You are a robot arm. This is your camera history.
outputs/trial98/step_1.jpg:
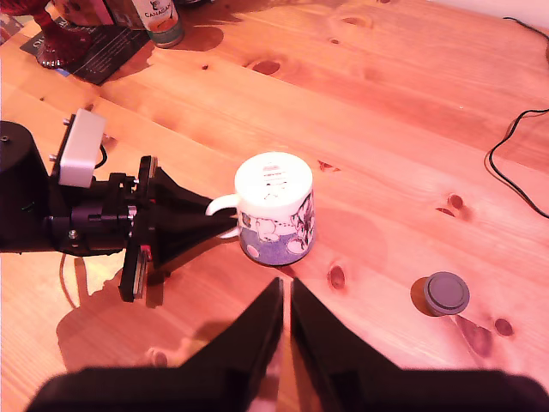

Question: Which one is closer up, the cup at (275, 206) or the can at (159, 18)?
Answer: the cup

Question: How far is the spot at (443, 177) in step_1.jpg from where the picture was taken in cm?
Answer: 42.6cm

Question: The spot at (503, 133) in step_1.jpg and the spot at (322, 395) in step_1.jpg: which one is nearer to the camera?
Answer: the spot at (322, 395) in step_1.jpg

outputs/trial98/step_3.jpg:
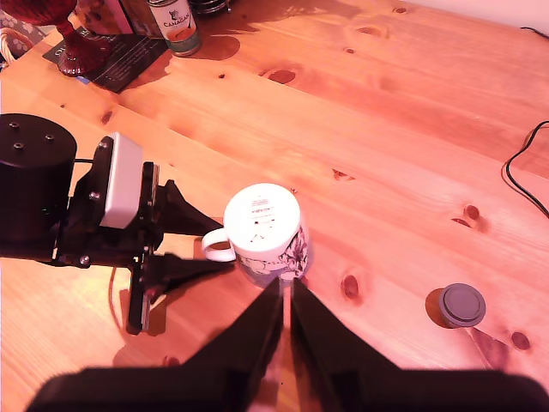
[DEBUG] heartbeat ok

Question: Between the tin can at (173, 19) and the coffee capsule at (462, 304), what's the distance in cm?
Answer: 52.6cm

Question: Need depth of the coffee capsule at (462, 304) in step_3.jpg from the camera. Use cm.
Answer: 32.6cm

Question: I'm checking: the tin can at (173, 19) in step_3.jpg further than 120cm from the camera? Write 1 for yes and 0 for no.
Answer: 0

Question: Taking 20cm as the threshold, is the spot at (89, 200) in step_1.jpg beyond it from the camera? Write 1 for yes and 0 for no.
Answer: 1

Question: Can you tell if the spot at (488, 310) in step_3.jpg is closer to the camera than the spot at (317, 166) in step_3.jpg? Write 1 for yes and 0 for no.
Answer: 1

